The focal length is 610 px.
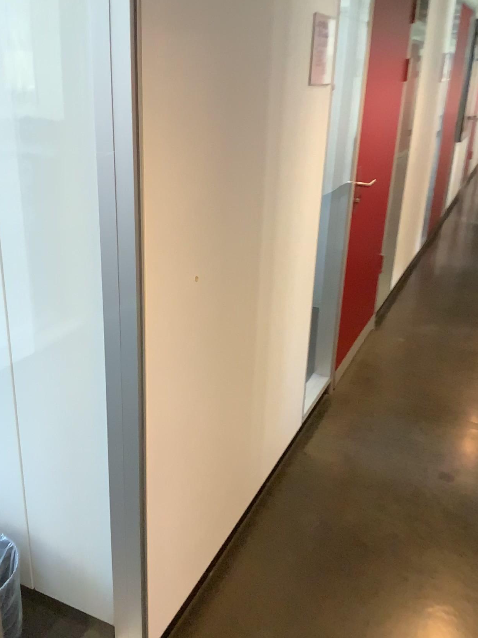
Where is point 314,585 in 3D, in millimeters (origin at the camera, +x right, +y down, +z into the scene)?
(241, 849, 1999)

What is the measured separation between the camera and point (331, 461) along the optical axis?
2613mm

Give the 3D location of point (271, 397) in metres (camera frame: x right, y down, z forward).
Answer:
(0.11, 0.27, 2.14)

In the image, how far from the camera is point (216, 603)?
193 centimetres

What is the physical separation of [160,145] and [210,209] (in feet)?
0.98

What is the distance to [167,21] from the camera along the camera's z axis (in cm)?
116

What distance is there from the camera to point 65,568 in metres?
1.76

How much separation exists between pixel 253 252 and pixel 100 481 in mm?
751

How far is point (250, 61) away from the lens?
5.05 ft

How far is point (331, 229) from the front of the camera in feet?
9.07

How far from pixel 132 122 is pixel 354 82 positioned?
1.75m

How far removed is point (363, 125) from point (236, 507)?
7.30 ft

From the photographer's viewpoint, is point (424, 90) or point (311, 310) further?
point (424, 90)

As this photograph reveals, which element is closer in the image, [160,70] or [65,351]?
[160,70]

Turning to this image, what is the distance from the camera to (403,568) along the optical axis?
208 centimetres

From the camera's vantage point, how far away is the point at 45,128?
1.29m

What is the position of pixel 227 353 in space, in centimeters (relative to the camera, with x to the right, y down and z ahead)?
(-3, 10, 177)

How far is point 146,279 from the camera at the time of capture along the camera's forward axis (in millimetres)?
1265

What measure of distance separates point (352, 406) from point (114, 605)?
165cm

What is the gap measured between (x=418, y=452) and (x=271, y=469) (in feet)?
2.24

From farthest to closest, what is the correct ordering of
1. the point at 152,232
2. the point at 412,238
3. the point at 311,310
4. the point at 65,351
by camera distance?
the point at 412,238 > the point at 311,310 > the point at 65,351 > the point at 152,232

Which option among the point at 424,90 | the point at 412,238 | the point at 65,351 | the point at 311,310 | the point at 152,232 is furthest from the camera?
the point at 412,238

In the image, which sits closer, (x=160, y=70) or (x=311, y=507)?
(x=160, y=70)
